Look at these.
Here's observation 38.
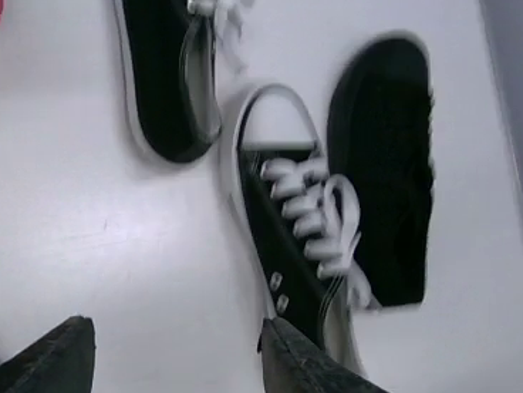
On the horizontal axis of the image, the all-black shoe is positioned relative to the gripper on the right.
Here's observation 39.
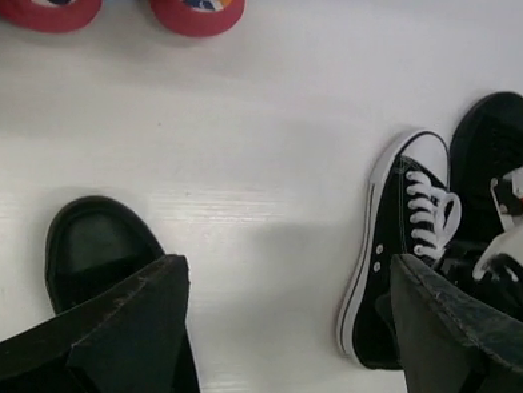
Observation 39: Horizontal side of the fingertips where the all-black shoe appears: left
